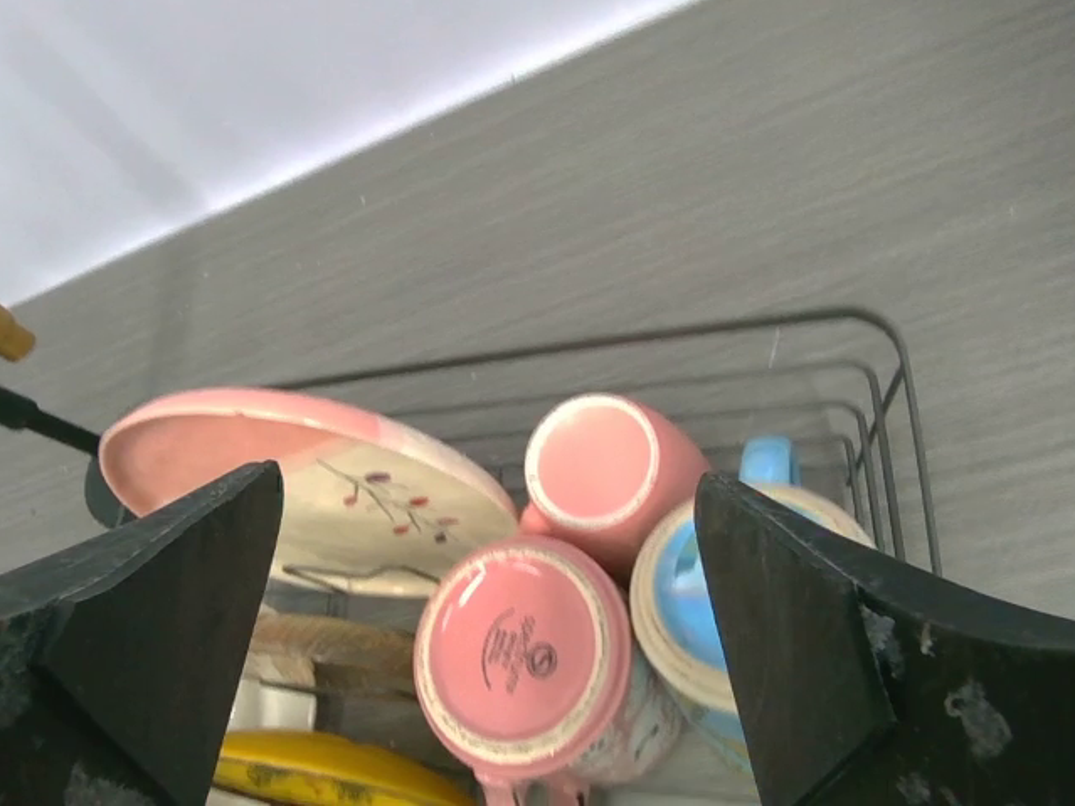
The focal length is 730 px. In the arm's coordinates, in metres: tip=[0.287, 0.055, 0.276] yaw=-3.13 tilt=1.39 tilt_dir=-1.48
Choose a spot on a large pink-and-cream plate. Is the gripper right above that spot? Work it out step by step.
Large pink-and-cream plate: pixel (396, 503)
Spot straight below the gripper: (642, 612)
Error right in the image ≈ -0.120 m
Error up in the image ≈ 0.066 m
Image right, in the arm's axes = (cos(yaw), sin(yaw)) = (cos(-3.13), sin(-3.13)) = (-1.000, -0.012)
Image up, in the arm's axes = (-sin(yaw), cos(yaw)) = (0.012, -1.000)
Move = error right · image right + error up · image up = -0.120 · (-1.000, -0.012) + 0.066 · (0.012, -1.000) = (0.121, -0.065) m
New position = tip + move = (0.287, 0.055) + (0.121, -0.065) = (0.408, -0.010) m
Distance to move = √(0.121² + (-0.065)²) = 0.137 m
Lined up (within 0.02 m)? 0.137 ≥ 0.02, so no
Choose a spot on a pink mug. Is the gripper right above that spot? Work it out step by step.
Pink mug: pixel (549, 709)
Spot straight below the gripper: (642, 612)
Error right in the image ≈ -0.036 m
Error up in the image ≈ -0.031 m
Image right, in the arm's axes = (cos(yaw), sin(yaw)) = (cos(-3.13), sin(-3.13)) = (-1.000, -0.012)
Image up, in the arm's axes = (-sin(yaw), cos(yaw)) = (0.012, -1.000)
Move = error right · image right + error up · image up = -0.036 · (-1.000, -0.012) + (-0.031) · (0.012, -1.000) = (0.036, 0.031) m
New position = tip + move = (0.287, 0.055) + (0.036, 0.031) = (0.323, 0.086) m
Distance to move = √(0.036² + 0.031²) = 0.048 m
Lined up (within 0.02 m)? 0.048 ≥ 0.02, so no
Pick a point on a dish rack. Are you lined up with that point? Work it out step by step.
Dish rack: pixel (798, 376)
Spot straight below the gripper: (642, 612)
Error right in the image ≈ 0.068 m
Error up in the image ≈ 0.151 m
Image right, in the arm's axes = (cos(yaw), sin(yaw)) = (cos(-3.13), sin(-3.13)) = (-1.000, -0.012)
Image up, in the arm's axes = (-sin(yaw), cos(yaw)) = (0.012, -1.000)
Move = error right · image right + error up · image up = 0.068 · (-1.000, -0.012) + 0.151 · (0.012, -1.000) = (-0.066, -0.152) m
New position = tip + move = (0.287, 0.055) + (-0.066, -0.152) = (0.221, -0.097) m
Distance to move = √((-0.066)² + (-0.152)²) = 0.166 m
Lined up (within 0.02 m)? 0.166 ≥ 0.02, so no
